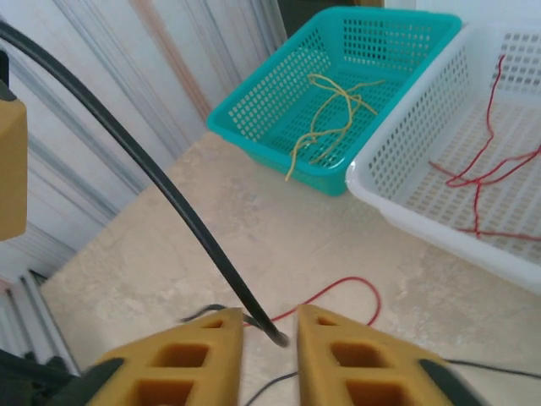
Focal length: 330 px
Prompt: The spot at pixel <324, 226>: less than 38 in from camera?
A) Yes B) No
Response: A)

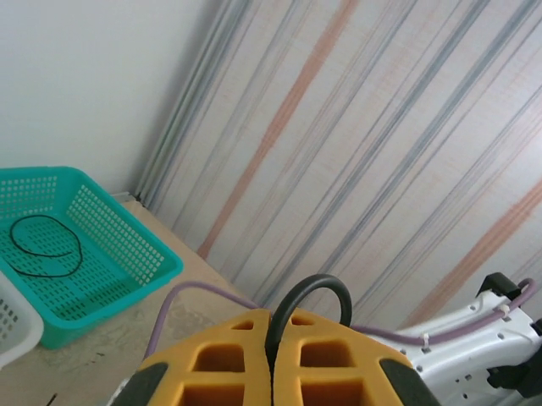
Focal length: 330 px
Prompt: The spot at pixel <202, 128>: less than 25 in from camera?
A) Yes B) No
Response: B)

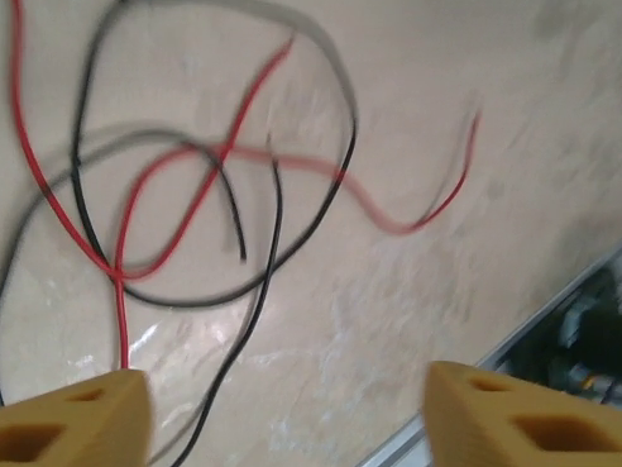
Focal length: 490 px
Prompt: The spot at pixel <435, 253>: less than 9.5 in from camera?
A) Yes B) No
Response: B)

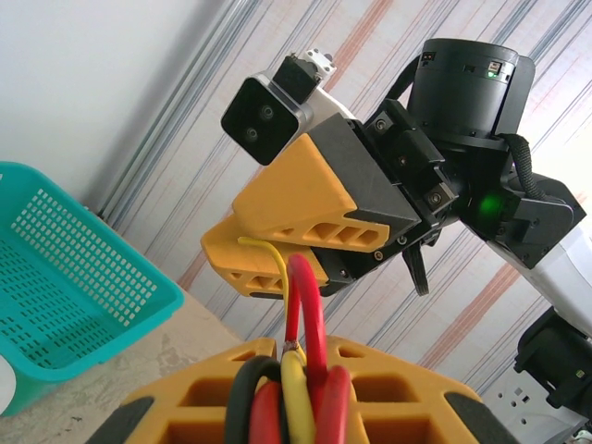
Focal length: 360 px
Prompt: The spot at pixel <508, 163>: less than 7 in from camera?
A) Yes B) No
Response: B)

